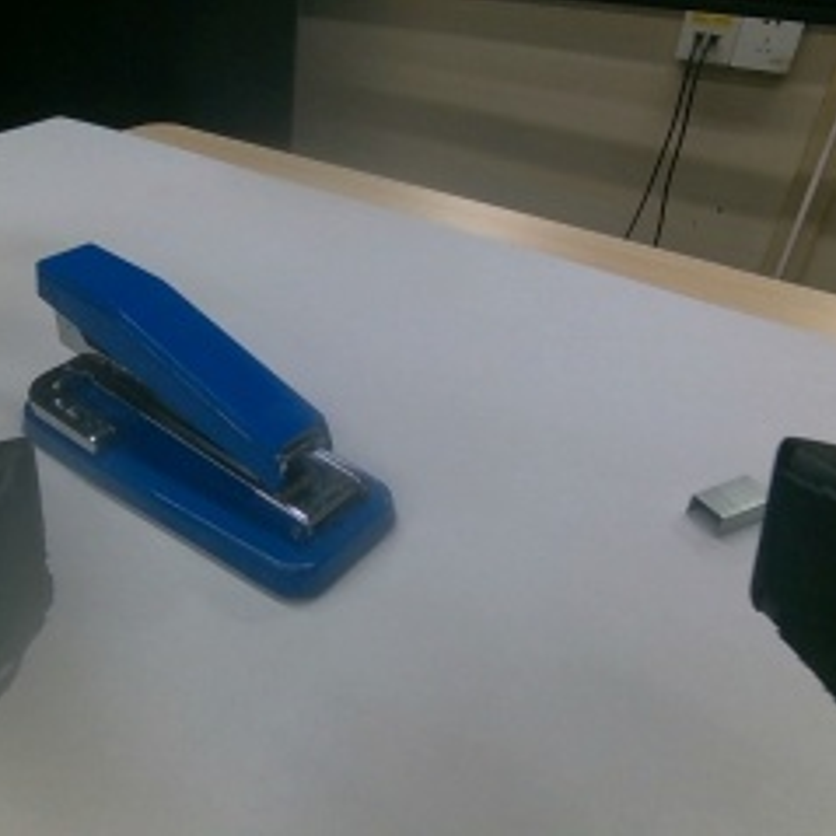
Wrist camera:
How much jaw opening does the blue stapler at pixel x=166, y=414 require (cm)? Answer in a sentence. Edge to edge, the blue stapler at pixel x=166, y=414 spans 5.8 cm.
